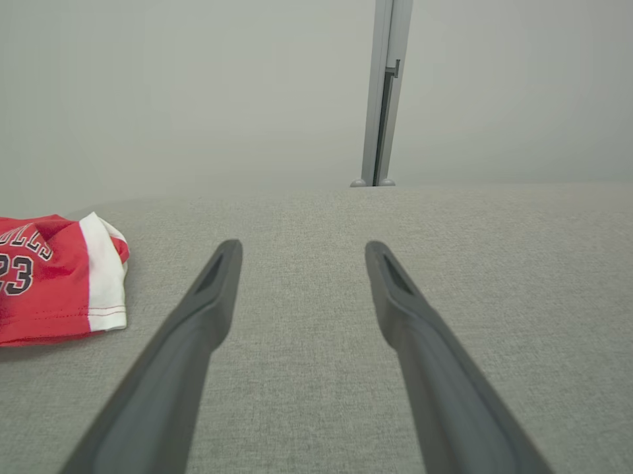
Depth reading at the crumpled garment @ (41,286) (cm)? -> 23.8 cm.
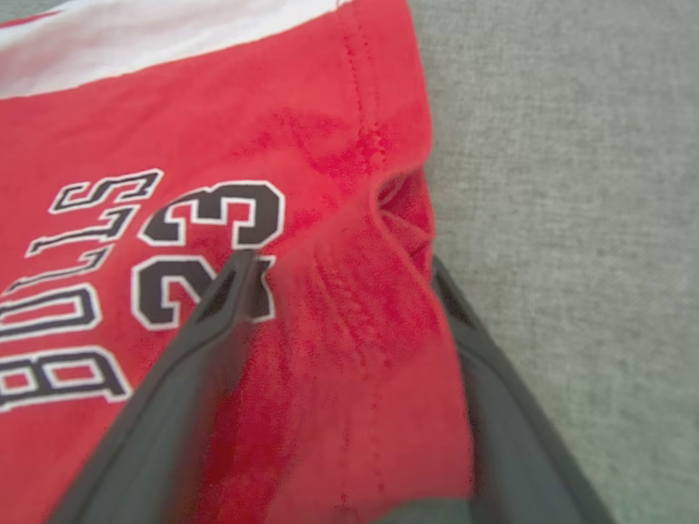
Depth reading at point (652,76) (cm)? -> 10.6 cm.
